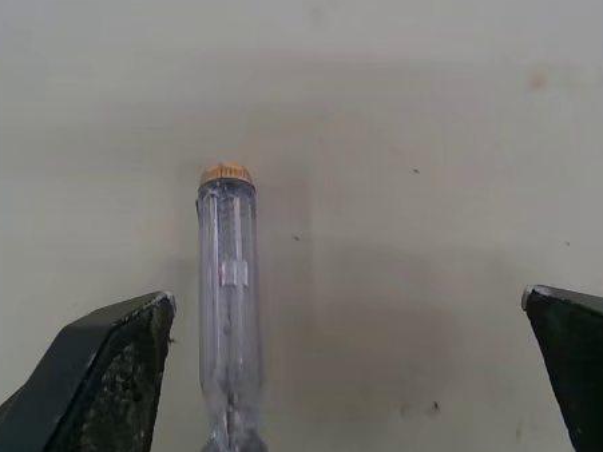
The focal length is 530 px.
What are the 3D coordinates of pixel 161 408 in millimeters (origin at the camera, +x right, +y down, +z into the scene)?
(-30, 39, 109)

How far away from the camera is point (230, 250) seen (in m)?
0.12

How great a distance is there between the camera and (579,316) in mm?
83

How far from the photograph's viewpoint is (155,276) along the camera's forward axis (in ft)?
0.41

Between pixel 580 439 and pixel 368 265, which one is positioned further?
pixel 368 265

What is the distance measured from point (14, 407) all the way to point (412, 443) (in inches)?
3.04

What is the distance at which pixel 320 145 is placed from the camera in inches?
5.70

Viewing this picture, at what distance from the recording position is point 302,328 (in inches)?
4.70

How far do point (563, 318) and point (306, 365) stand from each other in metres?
0.05

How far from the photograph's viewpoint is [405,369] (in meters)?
0.11

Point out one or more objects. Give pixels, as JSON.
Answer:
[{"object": "clear-handled screwdriver", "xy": [229, 292]}]

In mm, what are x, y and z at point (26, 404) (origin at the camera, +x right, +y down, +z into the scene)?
(-33, 21, 61)

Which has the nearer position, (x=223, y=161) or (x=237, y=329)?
(x=237, y=329)

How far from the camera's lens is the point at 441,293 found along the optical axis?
0.12 meters

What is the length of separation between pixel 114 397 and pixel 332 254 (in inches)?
2.70

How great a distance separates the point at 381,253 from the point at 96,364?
7.8 cm

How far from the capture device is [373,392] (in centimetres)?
11.2

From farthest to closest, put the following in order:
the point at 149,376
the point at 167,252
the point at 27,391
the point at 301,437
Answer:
the point at 167,252 > the point at 301,437 > the point at 149,376 > the point at 27,391
